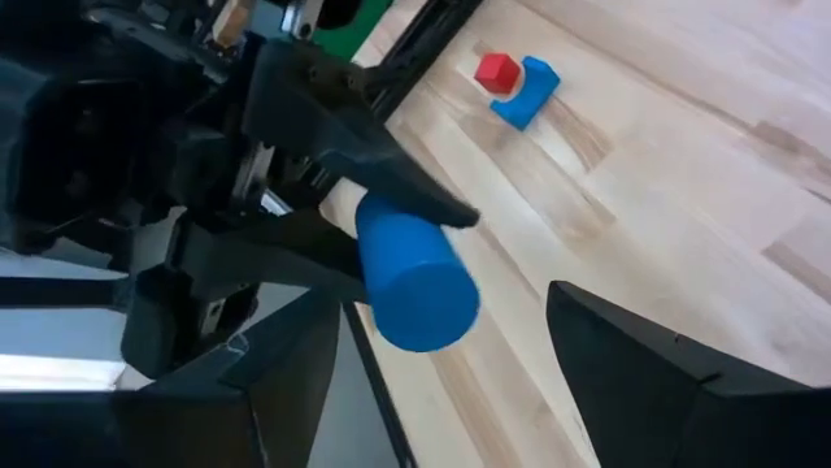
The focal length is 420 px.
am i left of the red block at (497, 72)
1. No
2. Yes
2.
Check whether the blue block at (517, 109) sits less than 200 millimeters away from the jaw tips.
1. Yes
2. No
2.
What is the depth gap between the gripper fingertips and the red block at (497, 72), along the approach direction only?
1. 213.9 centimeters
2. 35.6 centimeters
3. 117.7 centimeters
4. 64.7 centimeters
2.
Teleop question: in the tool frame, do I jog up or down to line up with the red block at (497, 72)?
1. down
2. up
2.
